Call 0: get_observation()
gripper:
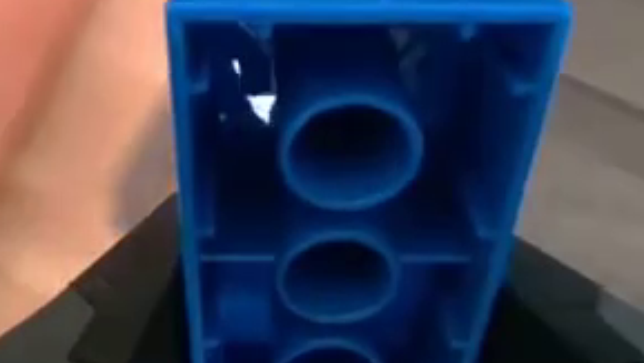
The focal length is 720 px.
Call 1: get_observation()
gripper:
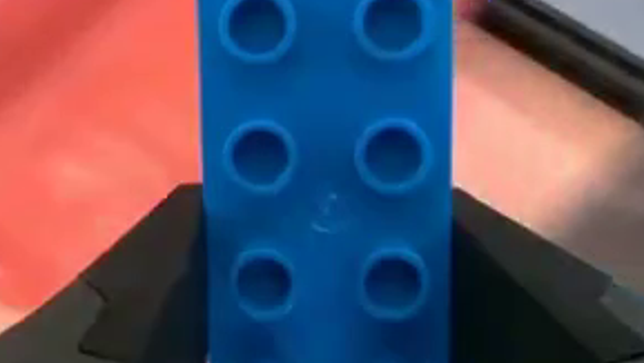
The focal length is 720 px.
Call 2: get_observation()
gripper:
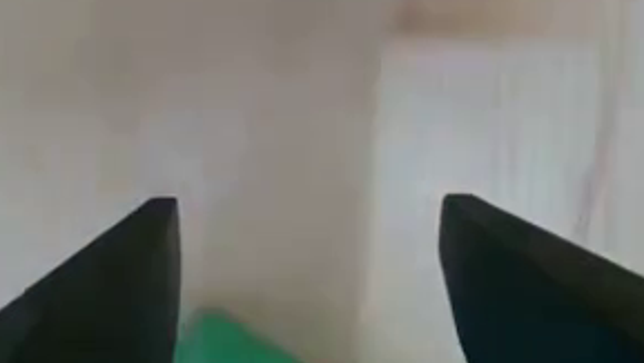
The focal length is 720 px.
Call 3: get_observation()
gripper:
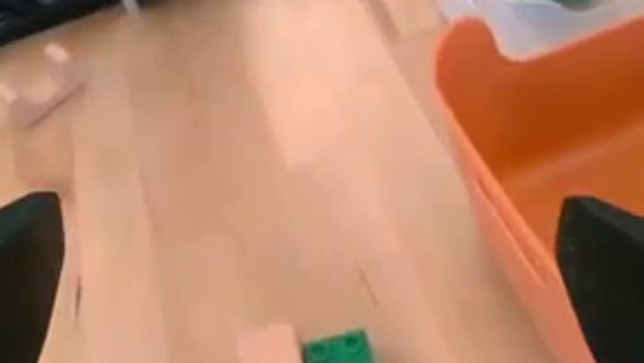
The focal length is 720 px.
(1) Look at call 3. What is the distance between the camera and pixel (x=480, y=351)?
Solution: 14 in
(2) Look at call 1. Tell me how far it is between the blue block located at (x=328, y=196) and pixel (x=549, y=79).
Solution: 11 in
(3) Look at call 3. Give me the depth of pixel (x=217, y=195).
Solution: 18 in
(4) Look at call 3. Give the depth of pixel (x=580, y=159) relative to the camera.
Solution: 16 in
